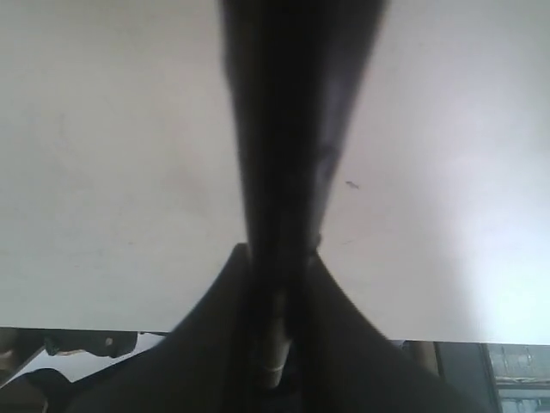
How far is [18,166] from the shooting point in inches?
6.63

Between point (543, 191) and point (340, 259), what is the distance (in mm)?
105

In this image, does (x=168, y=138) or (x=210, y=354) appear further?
(x=168, y=138)

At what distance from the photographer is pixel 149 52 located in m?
0.124

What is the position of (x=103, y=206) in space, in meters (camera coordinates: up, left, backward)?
(-0.009, 0.077, -0.193)

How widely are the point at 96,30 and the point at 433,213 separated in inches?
6.33

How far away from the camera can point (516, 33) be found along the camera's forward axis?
121 millimetres

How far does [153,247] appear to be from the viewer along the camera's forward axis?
0.226 meters

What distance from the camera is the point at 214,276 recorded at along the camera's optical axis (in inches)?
10.33

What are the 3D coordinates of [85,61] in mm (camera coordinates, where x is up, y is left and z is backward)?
(37, 56, -127)

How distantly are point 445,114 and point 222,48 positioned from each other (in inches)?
3.13

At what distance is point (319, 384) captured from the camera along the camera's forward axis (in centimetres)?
6.2

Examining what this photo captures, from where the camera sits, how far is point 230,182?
7.00 inches

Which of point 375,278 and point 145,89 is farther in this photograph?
point 375,278

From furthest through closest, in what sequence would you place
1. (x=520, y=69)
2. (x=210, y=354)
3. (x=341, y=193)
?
(x=341, y=193), (x=520, y=69), (x=210, y=354)

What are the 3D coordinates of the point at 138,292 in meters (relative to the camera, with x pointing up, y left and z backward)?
(-0.070, 0.090, -0.283)

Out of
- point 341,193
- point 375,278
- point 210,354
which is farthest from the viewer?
point 375,278

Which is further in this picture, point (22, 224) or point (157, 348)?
point (22, 224)

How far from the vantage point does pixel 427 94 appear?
0.458 ft

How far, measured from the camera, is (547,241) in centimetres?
22.7

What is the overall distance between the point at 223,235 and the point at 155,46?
11.4 centimetres

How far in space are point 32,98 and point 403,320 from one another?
29.8cm

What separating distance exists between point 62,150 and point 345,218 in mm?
126
